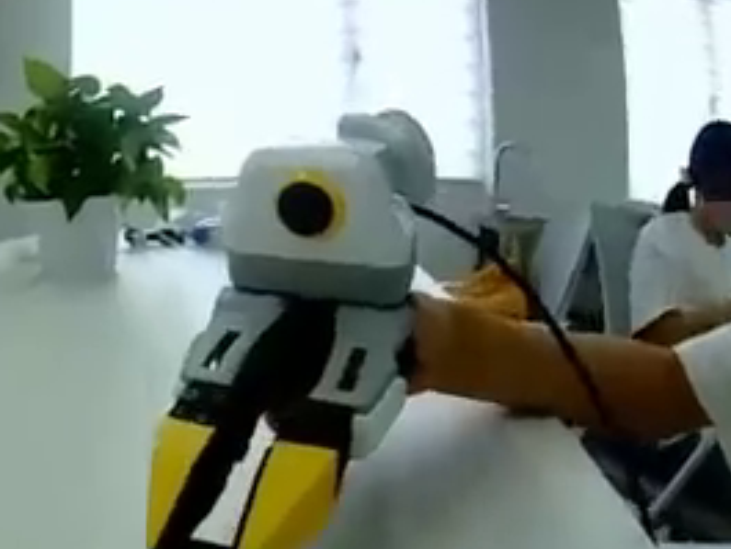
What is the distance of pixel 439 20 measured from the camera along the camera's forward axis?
235.6 cm

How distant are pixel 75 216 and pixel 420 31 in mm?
1951

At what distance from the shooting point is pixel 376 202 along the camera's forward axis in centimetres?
22.9

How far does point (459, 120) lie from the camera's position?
7.995 feet

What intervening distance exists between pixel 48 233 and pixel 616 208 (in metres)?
1.209

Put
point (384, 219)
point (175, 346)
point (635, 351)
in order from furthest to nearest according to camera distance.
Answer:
point (175, 346)
point (635, 351)
point (384, 219)

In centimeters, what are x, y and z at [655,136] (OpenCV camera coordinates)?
(136.1, -64.2, 240.9)

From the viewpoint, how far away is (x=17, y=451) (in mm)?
270

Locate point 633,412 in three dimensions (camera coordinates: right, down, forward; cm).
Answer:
(18.2, 8.3, 35.3)

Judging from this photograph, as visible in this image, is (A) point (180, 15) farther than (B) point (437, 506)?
Yes

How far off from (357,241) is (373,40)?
2.329 meters

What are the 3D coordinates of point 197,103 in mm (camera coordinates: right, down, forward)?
(-670, -727, 2305)

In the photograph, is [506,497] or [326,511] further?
[506,497]

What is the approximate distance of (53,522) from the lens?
0.689 ft

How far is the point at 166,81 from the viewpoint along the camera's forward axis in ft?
7.452

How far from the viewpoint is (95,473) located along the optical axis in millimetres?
258

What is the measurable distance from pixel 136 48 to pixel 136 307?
2.012m

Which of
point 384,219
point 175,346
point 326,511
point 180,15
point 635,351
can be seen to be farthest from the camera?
point 180,15

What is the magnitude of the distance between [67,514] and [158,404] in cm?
13.9

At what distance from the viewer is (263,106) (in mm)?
2342

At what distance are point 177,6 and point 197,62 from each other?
0.272 m

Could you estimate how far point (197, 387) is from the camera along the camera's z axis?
0.683ft

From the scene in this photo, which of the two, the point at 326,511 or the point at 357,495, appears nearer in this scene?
the point at 326,511
